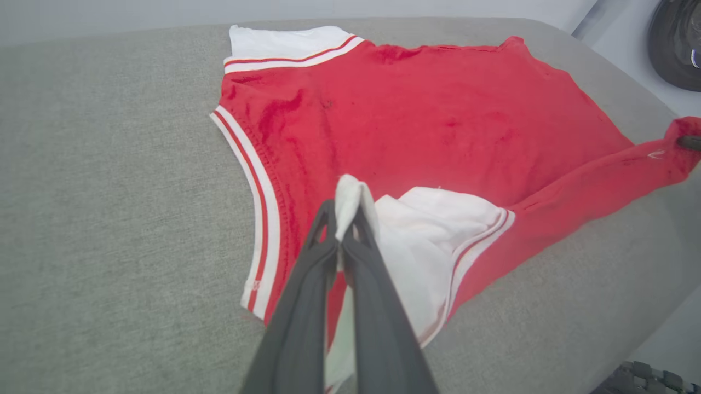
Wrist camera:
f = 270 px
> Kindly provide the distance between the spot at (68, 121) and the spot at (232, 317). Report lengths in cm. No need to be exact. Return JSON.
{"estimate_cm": 22}
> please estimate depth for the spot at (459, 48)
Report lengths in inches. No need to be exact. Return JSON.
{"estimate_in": 15}
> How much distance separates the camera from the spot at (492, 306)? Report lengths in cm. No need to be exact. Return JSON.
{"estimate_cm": 19}
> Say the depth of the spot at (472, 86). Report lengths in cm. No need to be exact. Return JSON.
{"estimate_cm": 32}
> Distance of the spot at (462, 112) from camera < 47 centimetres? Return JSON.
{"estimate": true}
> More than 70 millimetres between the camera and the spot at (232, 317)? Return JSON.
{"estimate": true}
